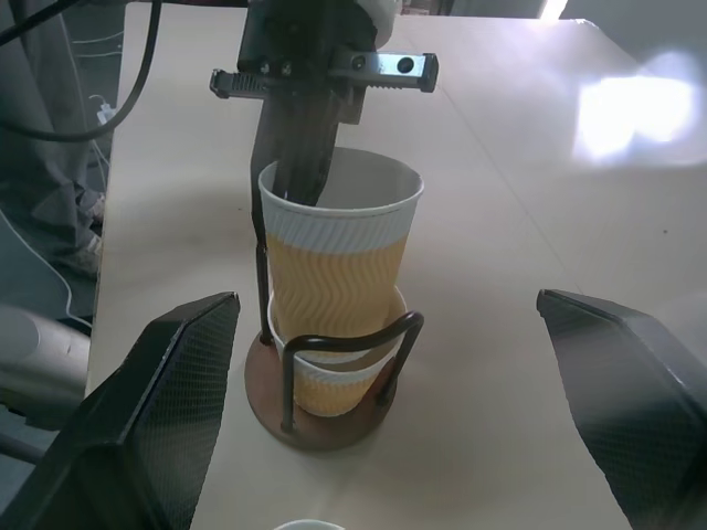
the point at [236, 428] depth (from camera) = 279 mm
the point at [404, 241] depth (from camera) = 192 mm
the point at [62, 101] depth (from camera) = 870 mm
